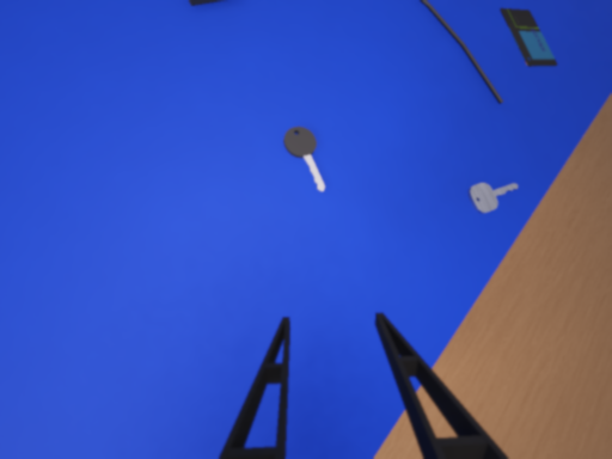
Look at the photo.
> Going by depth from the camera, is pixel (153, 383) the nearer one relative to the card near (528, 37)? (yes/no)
Yes.
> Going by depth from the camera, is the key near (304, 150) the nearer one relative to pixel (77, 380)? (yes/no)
No.
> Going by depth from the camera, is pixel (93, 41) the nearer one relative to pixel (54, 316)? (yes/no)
No.
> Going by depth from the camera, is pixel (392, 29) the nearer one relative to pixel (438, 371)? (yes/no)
Yes.
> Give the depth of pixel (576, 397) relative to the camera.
1.141 meters.
